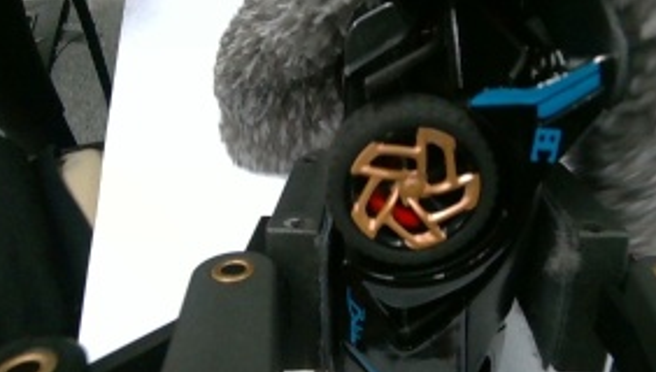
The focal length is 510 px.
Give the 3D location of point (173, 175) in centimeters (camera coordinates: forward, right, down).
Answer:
(22.8, -6.7, -0.5)

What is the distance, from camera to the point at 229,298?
0.066 m

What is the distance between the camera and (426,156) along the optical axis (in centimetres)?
7.2

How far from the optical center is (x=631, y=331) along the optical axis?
0.210 feet

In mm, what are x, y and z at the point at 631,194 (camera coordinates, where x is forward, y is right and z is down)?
(83, 52, 1)

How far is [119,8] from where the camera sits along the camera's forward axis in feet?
4.319

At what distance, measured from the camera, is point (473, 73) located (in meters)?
0.072

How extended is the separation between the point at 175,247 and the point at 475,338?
0.498 feet

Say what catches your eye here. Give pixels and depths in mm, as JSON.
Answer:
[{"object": "black toy car", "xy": [422, 219], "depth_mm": 74}, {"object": "black wheel", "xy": [415, 187], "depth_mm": 73}]

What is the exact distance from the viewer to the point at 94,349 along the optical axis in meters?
0.194

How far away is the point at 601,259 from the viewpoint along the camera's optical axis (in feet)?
0.225

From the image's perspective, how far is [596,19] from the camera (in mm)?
65

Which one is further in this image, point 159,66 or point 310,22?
point 159,66

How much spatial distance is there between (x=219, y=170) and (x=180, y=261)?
0.043 m

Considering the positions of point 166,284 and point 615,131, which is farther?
point 166,284

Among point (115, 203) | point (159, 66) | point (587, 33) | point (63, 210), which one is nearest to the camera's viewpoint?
point (587, 33)

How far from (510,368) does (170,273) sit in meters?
0.130

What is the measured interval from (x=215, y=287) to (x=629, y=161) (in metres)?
0.071
